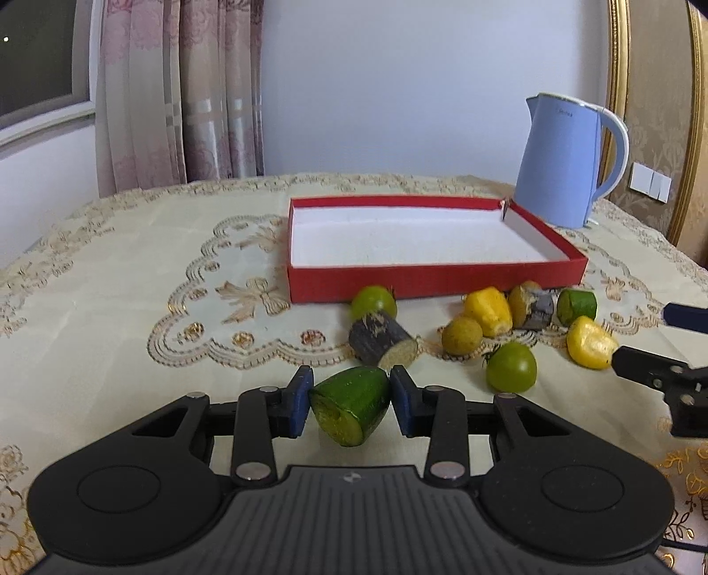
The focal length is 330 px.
- If tape were laid horizontally from the left edge of the picture, which would it reach using less tape, the small brownish-yellow fruit @ (460, 338) or the green chunk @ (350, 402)?
- The green chunk.
- If both were identical tools, which would look larger to this wrist camera, the small brownish-yellow fruit @ (460, 338) or the green chunk?
- The green chunk.
- If the blue electric kettle gets towed away from the middle of the image, which side goes first, right or left?
- Right.
- To drag a cursor across this photo from the small brownish-yellow fruit @ (460, 338) to the green chunk, which way would you move the mouse, left or right?
- Left.
- If you crop this photo a little at a time from the top edge, which of the blue electric kettle or the small brownish-yellow fruit @ (460, 338) gets cut off first?
- The blue electric kettle.
- Suppose the green chunk and the blue electric kettle were aligned directly in front of the lens, one behind the other. Which would be hidden, the green chunk or the blue electric kettle?
- The blue electric kettle.
